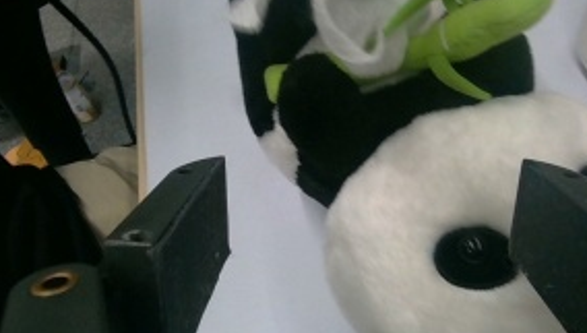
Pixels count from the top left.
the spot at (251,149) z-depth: 31 centimeters
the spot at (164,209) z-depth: 7 centimeters
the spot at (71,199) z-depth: 41 centimeters
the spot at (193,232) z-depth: 8 centimeters
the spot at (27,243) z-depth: 35 centimeters
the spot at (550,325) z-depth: 14 centimeters
